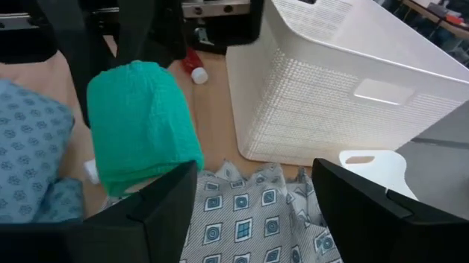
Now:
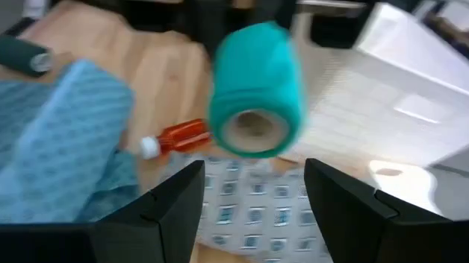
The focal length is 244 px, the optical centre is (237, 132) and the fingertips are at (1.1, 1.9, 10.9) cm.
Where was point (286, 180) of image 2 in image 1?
[246, 188]
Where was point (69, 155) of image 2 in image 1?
out of view
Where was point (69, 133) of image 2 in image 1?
out of view
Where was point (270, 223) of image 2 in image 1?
[230, 239]
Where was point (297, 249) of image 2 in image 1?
out of view
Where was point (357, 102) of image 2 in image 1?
[312, 93]
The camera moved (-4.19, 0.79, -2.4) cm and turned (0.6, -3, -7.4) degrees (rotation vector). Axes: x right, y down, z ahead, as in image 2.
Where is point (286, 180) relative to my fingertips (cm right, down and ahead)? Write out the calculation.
In image 1: (246, 188)
Lens distortion: small
Corrected for the turn = (246, 188) rotated by (-0.6, 3, 7.4) degrees = (251, 192)
Disparity in x = 251 - 286 = -35 px
Pixels from centre = 251 - 237 = 14 px
Depth = (focal length * move right - pixels from centre * move ahead) / disparity = (244 * (-4.19) - 14 * (-2.4)) / (-35) = (-1022.36 - (-33.6)) / (-35) = -988.76 / (-35) = 28.3 cm
Right of the camera = (x - centre x) * depth / focal length = (286 - 237) * 28.3 / 244 = 5.7 cm
Down from the camera = (y - centre y) * depth / focal length = (180 - 132) * 28.3 / 244 = 5.6 cm
From the fingertips = (right, down, depth) - fingertips = (5.7, 5.6, 28.3) - (1.1, 1.9, 10.9) = (4.6, 3.7, 17.4) cm
Between the fingers? no
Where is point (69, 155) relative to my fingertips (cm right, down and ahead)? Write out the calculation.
In image 1: out of view, so can't triangulate
Depth ~ 23.4 cm
Right of the camera ~ -16.3 cm
Down from the camera ~ 2.2 cm
From the fingertips = (right, down, depth) - fingertips = (-16.3, 2.2, 23.4) - (1.1, 1.9, 10.9) = (-17.4, 0.3, 12.5) cm
Between the fingers? no
